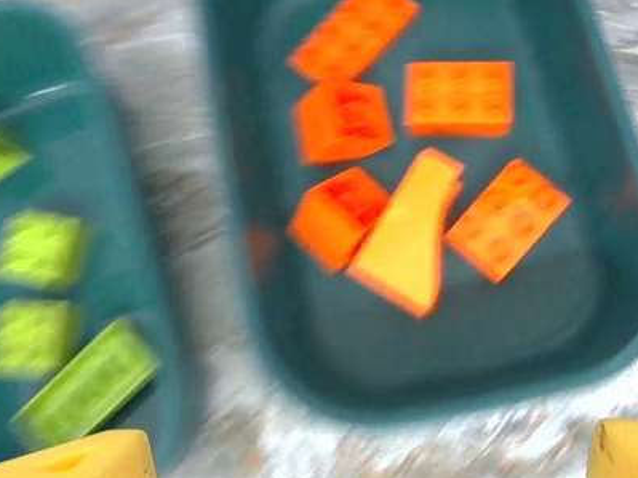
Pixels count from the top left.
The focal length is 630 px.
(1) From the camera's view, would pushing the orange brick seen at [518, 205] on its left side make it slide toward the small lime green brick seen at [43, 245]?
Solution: No
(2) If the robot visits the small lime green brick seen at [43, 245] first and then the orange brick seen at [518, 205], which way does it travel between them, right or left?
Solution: Right
